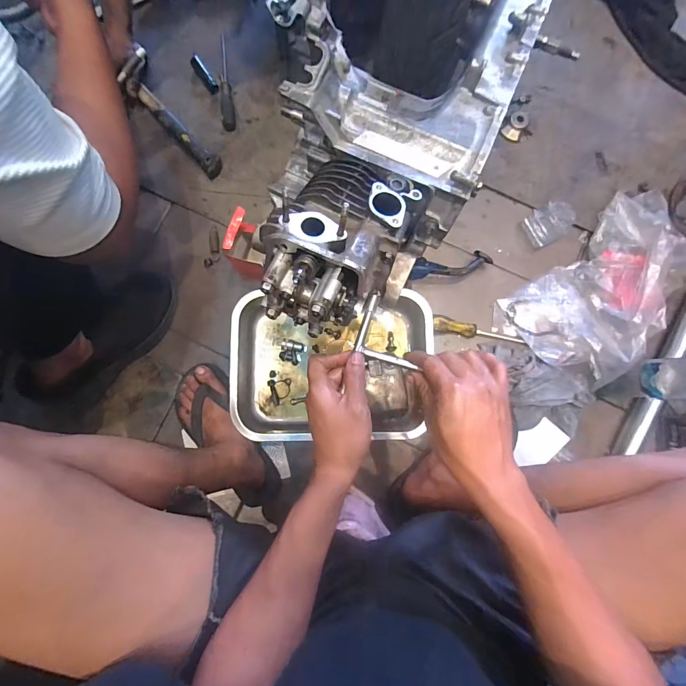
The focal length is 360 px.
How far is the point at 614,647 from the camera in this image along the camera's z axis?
27.4cm

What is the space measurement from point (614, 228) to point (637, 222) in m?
0.035

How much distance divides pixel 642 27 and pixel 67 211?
1204 mm

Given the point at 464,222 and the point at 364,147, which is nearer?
the point at 364,147

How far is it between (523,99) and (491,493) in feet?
2.758

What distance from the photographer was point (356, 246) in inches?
12.60

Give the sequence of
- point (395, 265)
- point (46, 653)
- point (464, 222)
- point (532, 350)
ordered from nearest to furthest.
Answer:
point (46, 653)
point (395, 265)
point (532, 350)
point (464, 222)

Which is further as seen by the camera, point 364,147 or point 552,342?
point 552,342

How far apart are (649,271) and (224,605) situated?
0.804 meters

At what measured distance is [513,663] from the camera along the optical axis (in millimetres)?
344

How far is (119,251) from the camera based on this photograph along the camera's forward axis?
2.178ft

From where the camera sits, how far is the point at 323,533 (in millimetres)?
346

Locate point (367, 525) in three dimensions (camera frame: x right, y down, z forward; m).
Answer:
(0.038, 0.279, 0.550)

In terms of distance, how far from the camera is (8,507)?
235 millimetres

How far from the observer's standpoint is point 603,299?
2.330 ft

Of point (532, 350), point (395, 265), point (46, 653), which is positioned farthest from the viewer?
point (532, 350)

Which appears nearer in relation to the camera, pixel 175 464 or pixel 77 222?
pixel 77 222

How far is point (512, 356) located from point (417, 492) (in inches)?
12.35

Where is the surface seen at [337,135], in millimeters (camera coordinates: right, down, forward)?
(-5, -210, 365)

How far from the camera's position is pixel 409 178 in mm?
368

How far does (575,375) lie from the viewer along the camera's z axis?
67.5 centimetres

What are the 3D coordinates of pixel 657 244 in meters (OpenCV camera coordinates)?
(0.550, -0.173, 0.632)

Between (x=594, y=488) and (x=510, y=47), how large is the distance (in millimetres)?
478
